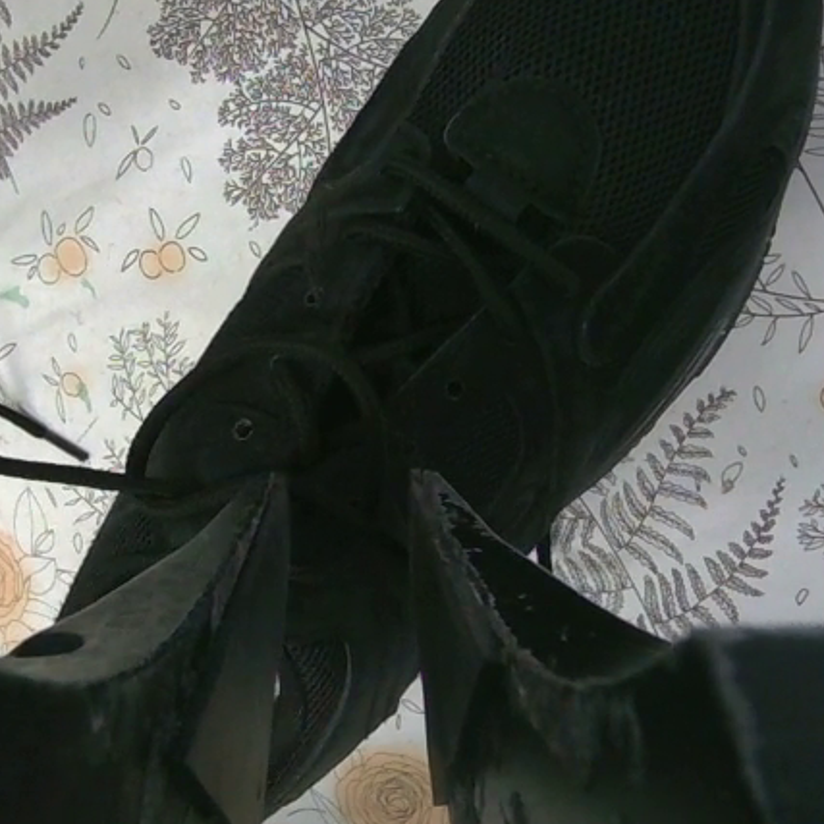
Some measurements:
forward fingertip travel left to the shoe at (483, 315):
3.3 cm.
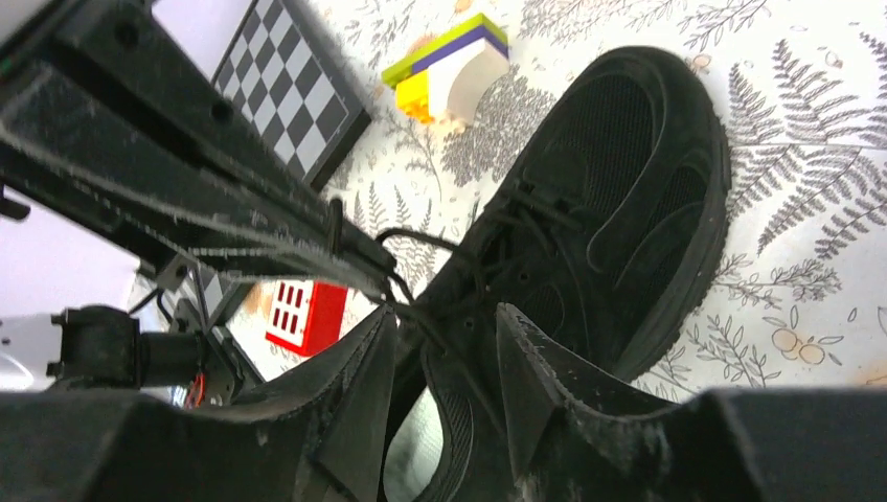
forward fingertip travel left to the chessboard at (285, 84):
36.0 cm.
